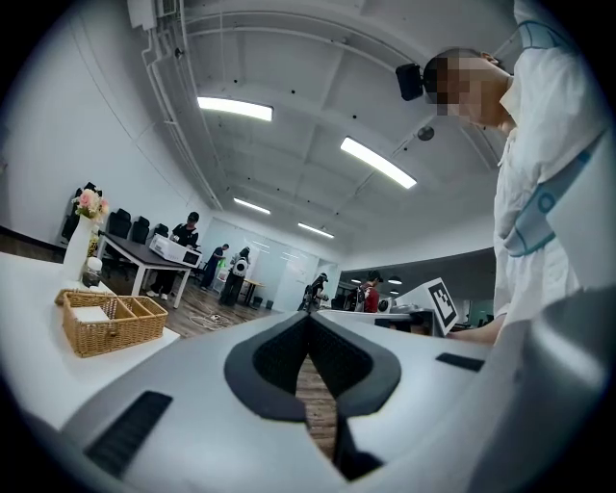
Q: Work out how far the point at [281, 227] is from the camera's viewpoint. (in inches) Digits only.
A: 217.0
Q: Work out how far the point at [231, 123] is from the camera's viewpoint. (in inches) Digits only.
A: 101.4
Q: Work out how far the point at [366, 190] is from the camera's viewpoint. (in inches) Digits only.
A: 141.2
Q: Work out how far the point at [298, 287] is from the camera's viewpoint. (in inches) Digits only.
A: 201.5
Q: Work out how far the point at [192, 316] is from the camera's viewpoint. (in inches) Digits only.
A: 72.3
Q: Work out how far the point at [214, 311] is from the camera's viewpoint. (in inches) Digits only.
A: 97.0
